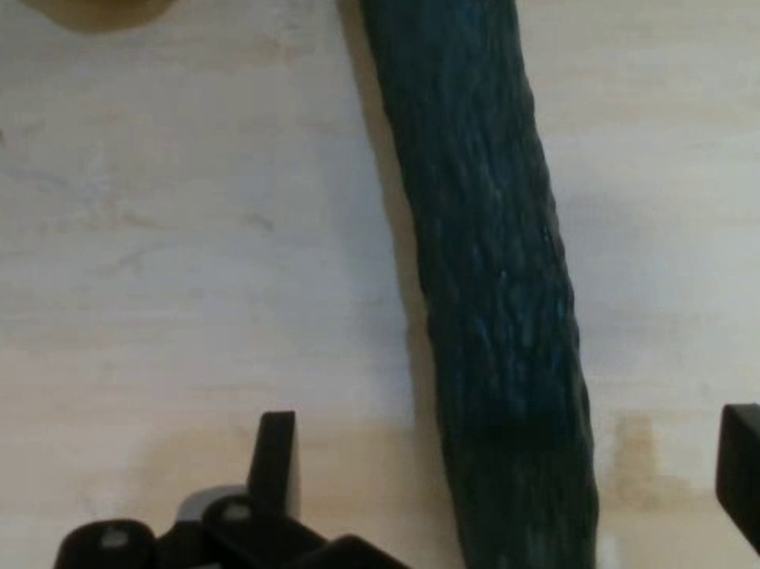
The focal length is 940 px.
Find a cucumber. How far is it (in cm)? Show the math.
Position in the image: (484, 245)
Edges: (417, 252), (557, 225)
Size in pixels = √((557 − 417)² + (252 − 225)²) = 143 px
True size ≈ 3.1 cm
Distance from the camera = focal length × true size ÷ size in pixels = 940 × 3.1 ÷ 143 = 20.4 cm
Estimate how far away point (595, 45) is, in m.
0.240
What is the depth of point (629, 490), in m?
0.224
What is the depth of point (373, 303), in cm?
23.4
